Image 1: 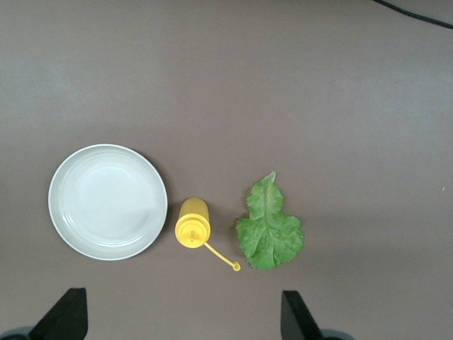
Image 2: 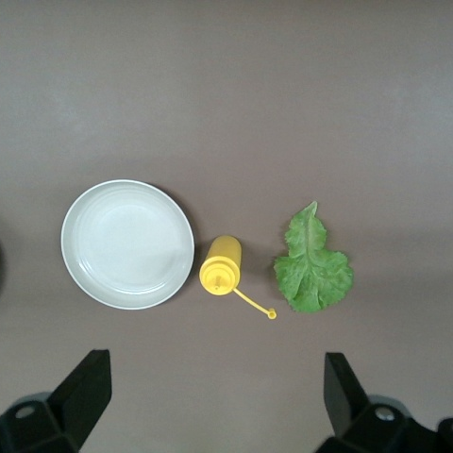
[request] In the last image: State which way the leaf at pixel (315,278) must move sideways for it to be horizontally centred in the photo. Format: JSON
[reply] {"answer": "left"}
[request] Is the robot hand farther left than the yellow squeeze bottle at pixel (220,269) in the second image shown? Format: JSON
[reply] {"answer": false}
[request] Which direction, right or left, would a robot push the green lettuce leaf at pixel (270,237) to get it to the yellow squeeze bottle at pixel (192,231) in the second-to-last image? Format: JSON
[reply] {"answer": "left"}
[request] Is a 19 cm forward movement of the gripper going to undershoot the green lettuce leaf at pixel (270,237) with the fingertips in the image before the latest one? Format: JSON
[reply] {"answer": true}
